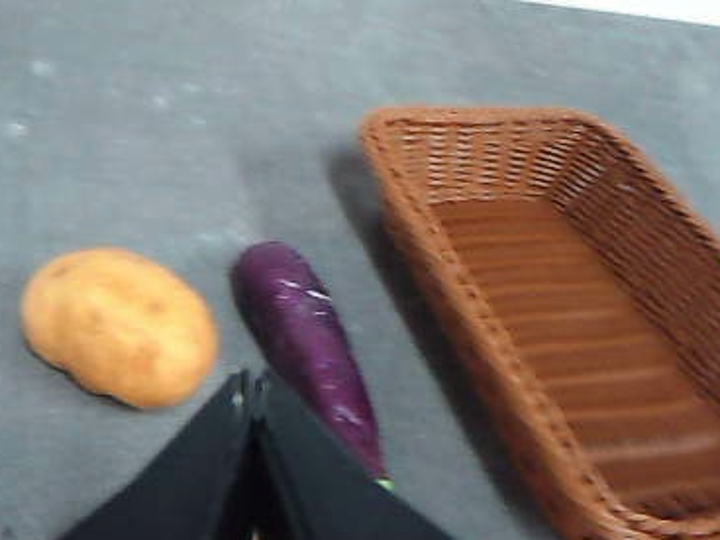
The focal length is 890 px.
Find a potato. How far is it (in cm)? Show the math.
Pixel: (108, 315)
Endpoints: (41, 269), (200, 381)
Apparent size = sqrt((200 - 41)**2 + (381 - 269)**2) = 194 px
Real size ~ 8.9 cm
Depth = focal length * real size / apparent size = 890 * 8.9 / 194 = 40.8 cm
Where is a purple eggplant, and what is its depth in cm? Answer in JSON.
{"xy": [283, 297], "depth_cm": 43.8}
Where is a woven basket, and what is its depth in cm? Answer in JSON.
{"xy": [679, 425], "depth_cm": 48.0}
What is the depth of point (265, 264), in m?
0.457
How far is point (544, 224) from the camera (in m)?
0.595
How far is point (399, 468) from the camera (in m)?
0.426
